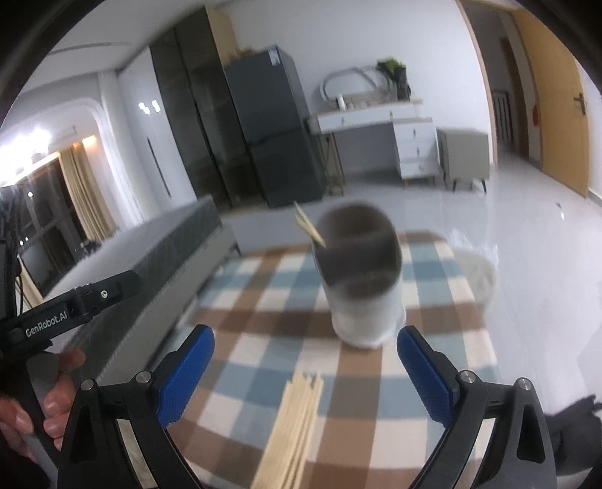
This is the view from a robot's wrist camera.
farther from camera (point (x=133, y=278) vs point (x=253, y=408)) = point (x=253, y=408)
farther from camera (point (x=303, y=109) vs point (x=345, y=436)) = point (x=303, y=109)
farther from camera (point (x=290, y=228) vs the holder at (x=361, y=278)) = point (x=290, y=228)
farther from camera (point (x=414, y=441) vs point (x=276, y=186)) = point (x=276, y=186)
point (x=290, y=228) / the holder at (x=361, y=278) distance (cm) = 136.9
point (x=276, y=186) to point (x=345, y=436) straight line (cm) = 189.6
line length point (x=414, y=441) to point (x=133, y=278) (cm) = 31.7
